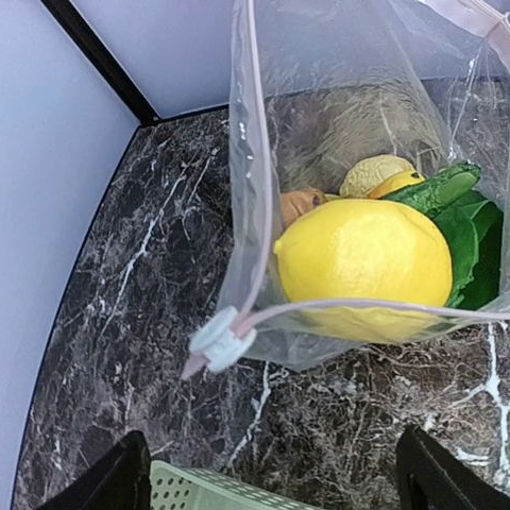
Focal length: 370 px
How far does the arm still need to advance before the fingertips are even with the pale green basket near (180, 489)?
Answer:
113 mm.
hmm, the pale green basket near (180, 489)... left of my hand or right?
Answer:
Left.
